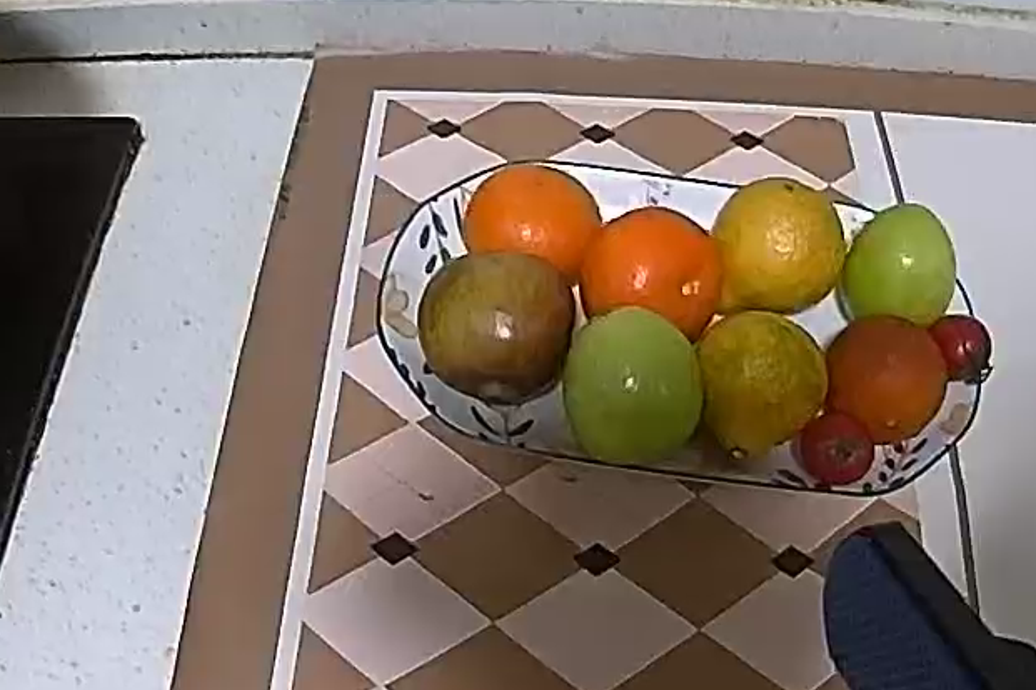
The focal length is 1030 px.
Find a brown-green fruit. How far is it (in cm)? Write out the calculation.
Location: (499, 312)
Edge pixels: (419, 326), (573, 326)
Size in pixels = 573 - 419 = 154 px
Real size: about 6.2 cm
Distance from the camera = focal length * real size / size in pixels = 1030 * 6.2 / 154 = 41.5 cm
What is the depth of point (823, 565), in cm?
39.1
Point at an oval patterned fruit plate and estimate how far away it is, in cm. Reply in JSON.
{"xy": [538, 425], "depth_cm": 43.0}
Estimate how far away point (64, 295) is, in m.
0.504
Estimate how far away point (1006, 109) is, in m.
0.544
